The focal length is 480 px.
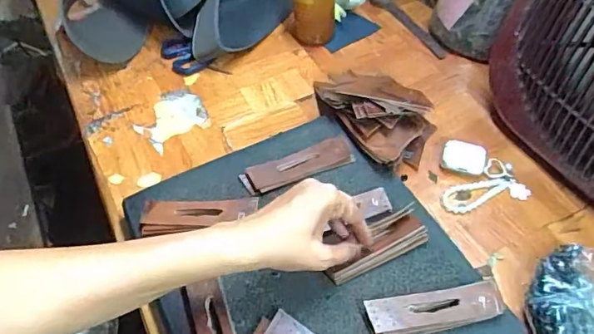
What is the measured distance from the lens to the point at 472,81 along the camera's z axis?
696mm

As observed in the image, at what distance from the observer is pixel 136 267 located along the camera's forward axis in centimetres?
36.2

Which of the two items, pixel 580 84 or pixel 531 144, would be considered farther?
pixel 531 144

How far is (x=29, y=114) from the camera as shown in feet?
4.130

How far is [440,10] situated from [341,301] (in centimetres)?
46.8

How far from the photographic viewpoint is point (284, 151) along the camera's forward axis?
584 millimetres

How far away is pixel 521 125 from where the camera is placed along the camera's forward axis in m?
0.596

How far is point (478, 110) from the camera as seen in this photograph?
66.2 centimetres

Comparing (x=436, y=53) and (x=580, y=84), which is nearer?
(x=580, y=84)

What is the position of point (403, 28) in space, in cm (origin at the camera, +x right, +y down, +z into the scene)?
(17.0, -22.1, 76.8)

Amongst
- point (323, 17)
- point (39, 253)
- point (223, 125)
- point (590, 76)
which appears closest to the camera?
point (39, 253)

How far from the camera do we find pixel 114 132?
65.1 centimetres

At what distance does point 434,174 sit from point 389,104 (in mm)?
105

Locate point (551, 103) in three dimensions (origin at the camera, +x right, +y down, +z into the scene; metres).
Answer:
(0.284, -0.071, 0.536)

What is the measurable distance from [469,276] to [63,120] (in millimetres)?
1126

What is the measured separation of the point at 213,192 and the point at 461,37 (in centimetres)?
42.8

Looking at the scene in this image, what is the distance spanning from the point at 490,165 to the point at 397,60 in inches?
9.21

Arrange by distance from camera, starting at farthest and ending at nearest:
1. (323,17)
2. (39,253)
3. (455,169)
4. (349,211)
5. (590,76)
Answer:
(323,17), (455,169), (590,76), (349,211), (39,253)

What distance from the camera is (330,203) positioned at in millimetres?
409

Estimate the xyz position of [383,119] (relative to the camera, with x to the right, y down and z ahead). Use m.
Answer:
(0.104, -0.058, 0.579)

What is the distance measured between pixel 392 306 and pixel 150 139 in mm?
385

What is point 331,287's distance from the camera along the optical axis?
47.5 centimetres

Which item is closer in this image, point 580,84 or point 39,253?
point 39,253
